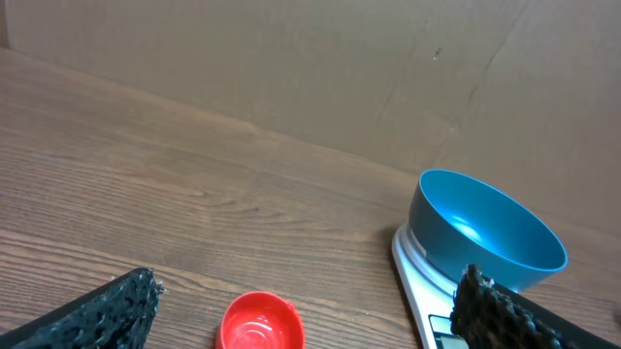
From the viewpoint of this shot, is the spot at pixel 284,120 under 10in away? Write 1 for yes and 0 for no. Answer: 0
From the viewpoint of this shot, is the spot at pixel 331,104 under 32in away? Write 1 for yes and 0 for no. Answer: 1
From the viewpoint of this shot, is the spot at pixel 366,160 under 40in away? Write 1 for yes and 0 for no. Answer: 1
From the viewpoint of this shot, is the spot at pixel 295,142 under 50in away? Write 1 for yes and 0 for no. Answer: 1
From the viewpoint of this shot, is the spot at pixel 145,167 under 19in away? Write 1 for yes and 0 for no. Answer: 1
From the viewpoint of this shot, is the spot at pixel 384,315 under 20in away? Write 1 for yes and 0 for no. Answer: 1
